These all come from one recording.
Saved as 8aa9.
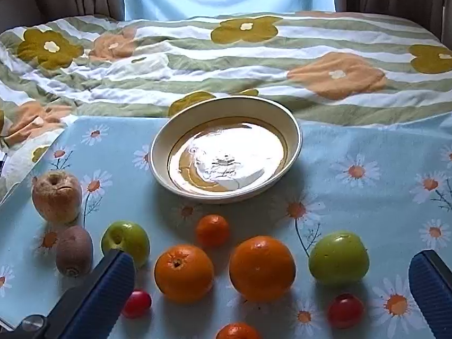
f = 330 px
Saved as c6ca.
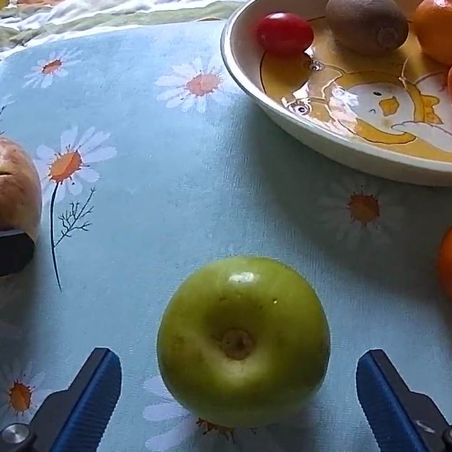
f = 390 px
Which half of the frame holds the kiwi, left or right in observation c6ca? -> Right.
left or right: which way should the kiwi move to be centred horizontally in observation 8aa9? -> Right.
